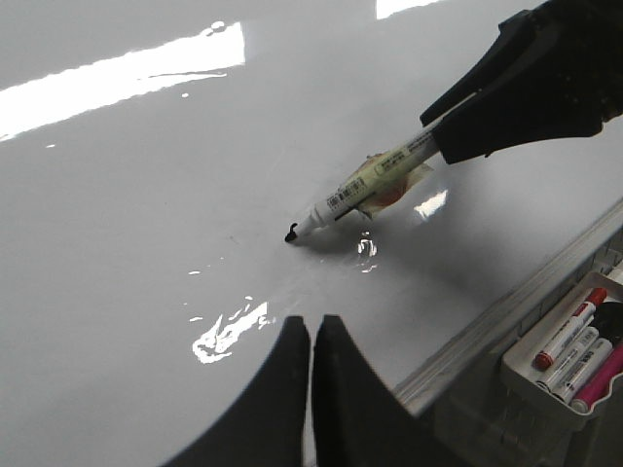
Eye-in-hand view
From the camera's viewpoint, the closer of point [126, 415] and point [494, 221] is point [126, 415].
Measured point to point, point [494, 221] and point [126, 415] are 27.8 cm apart.
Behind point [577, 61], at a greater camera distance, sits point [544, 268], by 15.3 cm.
